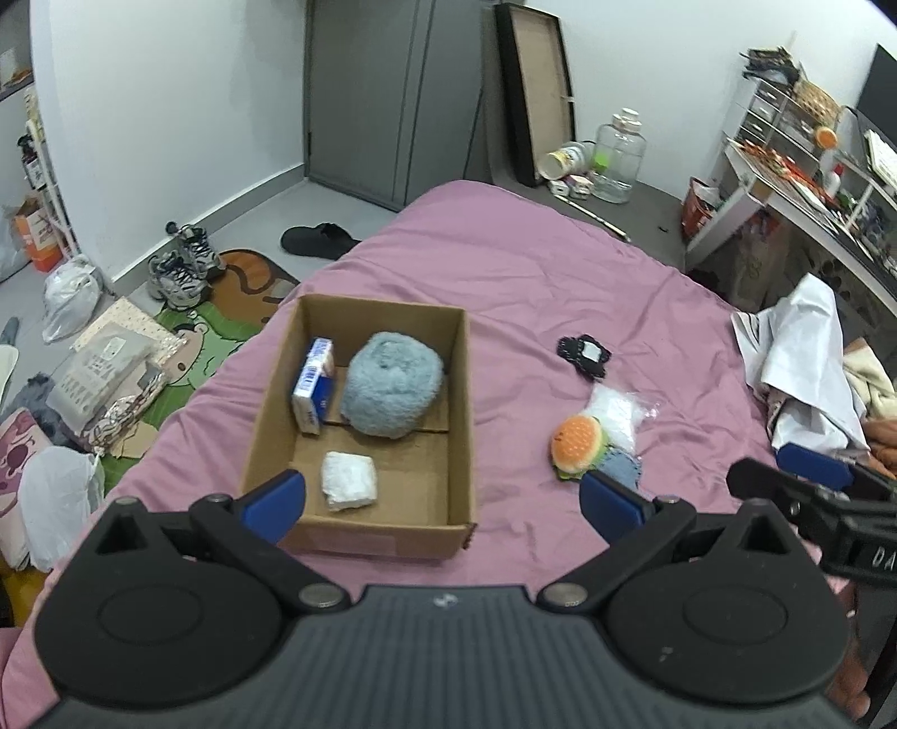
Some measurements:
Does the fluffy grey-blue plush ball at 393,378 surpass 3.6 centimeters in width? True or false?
True
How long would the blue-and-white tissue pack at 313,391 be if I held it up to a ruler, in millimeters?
That's around 87 millimeters.
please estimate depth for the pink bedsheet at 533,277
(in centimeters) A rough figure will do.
It's 56 centimeters away.
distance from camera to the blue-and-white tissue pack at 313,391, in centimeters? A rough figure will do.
Around 34 centimeters.
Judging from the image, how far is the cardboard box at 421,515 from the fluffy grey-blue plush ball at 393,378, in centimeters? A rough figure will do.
Around 12 centimeters, point to point.
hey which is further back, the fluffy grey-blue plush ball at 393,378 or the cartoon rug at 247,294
My answer is the cartoon rug.
